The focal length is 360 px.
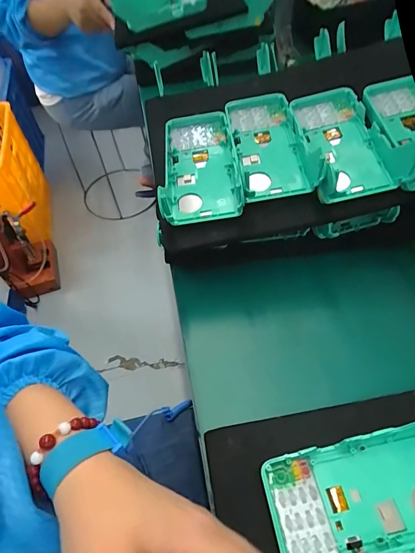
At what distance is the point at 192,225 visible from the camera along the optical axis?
1.207ft

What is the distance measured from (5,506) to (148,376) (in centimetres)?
94.8

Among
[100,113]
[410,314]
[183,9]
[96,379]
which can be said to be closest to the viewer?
[96,379]

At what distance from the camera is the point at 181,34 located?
0.702m

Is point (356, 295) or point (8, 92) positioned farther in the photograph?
point (8, 92)

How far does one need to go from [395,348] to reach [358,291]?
73 mm

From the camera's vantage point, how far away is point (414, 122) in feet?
1.272

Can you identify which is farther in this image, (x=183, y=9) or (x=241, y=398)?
(x=183, y=9)

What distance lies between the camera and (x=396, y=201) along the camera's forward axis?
356 millimetres

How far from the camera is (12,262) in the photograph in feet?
4.323

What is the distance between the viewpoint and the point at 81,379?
0.322 metres

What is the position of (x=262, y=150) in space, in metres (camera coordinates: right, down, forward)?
(0.062, -0.144, 0.408)

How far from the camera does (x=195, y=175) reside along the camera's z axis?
0.407 m

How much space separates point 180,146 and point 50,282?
108.1 cm

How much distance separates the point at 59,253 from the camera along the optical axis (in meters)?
1.469

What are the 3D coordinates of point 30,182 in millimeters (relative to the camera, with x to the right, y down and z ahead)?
(-736, -392, 1478)

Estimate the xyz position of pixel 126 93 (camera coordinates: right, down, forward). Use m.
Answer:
(-0.289, -0.654, 1.272)

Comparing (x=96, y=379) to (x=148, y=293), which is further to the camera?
(x=148, y=293)

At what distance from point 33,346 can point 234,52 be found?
0.655m

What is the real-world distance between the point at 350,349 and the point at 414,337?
67 millimetres

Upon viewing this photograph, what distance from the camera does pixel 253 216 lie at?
1.198 feet

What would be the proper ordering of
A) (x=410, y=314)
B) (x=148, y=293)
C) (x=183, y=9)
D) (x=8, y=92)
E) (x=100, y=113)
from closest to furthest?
(x=410, y=314), (x=183, y=9), (x=100, y=113), (x=148, y=293), (x=8, y=92)

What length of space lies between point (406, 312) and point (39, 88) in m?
1.205
